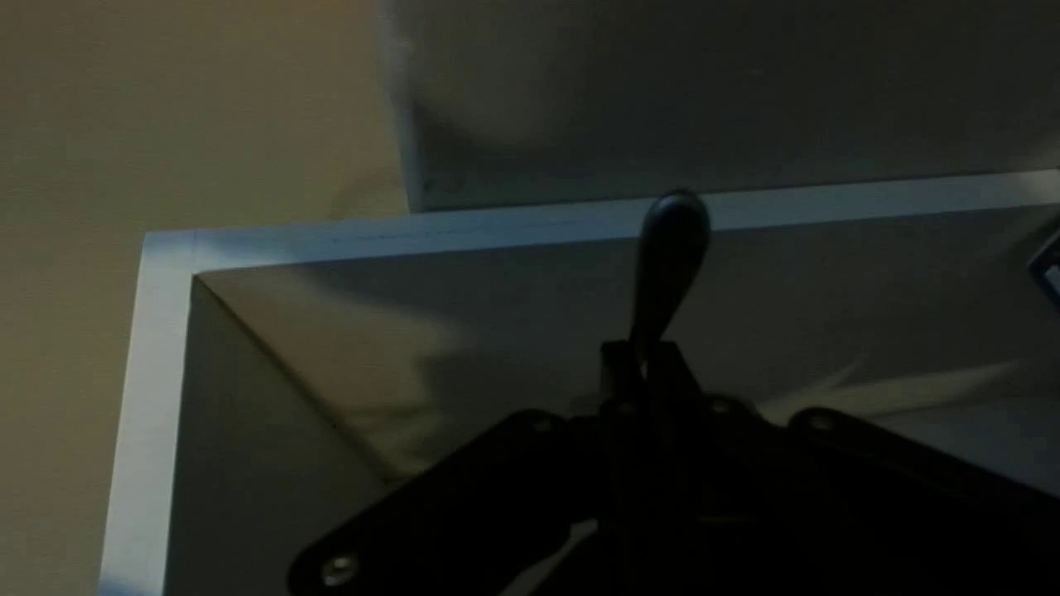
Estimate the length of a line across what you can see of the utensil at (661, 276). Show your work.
Physical span ~ 1.2 cm
Edges: (636, 269), (691, 285)
Span in pixels = sqrt((691 - 636)**2 + (285 - 269)**2) = 57 px
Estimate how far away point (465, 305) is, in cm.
20.4
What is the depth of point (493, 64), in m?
0.128
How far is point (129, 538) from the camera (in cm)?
13.2
